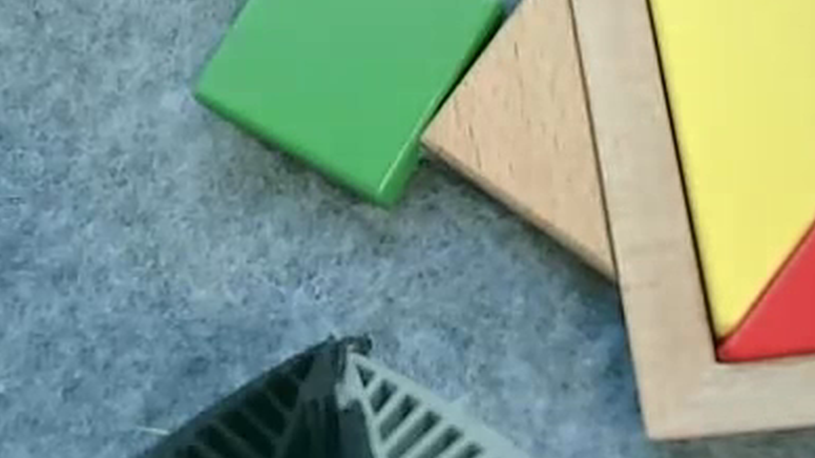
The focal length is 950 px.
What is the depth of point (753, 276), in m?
0.124
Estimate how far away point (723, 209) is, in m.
0.127
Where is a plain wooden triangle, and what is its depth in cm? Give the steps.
Location: (530, 122)
Endpoints: (423, 143), (586, 115)
Size in pixels = sqrt((586 - 423)^2 + (143 - 115)^2) = 165 px
Real size: about 2.4 cm
Depth = focal length * real size / size in pixels = 950 * 2.4 / 165 = 13.8 cm
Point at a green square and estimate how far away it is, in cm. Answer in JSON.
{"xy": [347, 55], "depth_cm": 14.5}
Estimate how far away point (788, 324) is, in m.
0.122
